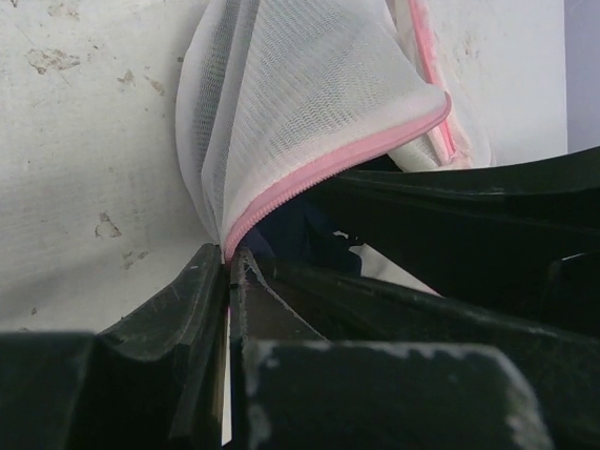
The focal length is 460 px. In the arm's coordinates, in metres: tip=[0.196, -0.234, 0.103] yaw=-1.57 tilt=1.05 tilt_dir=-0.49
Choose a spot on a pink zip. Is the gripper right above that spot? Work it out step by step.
Pink zip: pixel (386, 140)
Where the gripper would land: (113, 234)
Error right in the picture ≈ 0.027 m
Error up in the picture ≈ 0.036 m
Picture right, in the arm's axes = (cos(yaw), sin(yaw)) = (cos(-1.57), sin(-1.57)) = (0.001, -1.000)
Picture up, in the arm's axes = (-sin(yaw), cos(yaw)) = (1.000, 0.001)
Move = error right * picture right + error up * picture up = 0.027 * (0.001, -1.000) + 0.036 * (1.000, 0.001) = (0.036, -0.027) m
Goal = tip + move = (0.196, -0.234) + (0.036, -0.027) = (0.232, -0.261) m
Length of the move = sqrt(0.036^2 + (-0.027)^2) = 0.045 m
Lined up (within 0.02 m)? 0.045 >= 0.02, so no
